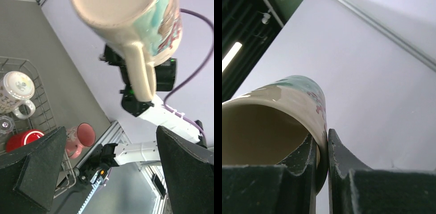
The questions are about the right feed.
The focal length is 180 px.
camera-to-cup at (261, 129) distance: 7 in.
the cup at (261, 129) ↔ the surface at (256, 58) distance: 103 in.
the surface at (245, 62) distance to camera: 96 in.
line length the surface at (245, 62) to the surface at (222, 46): 18 in.
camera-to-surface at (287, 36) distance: 33 in.
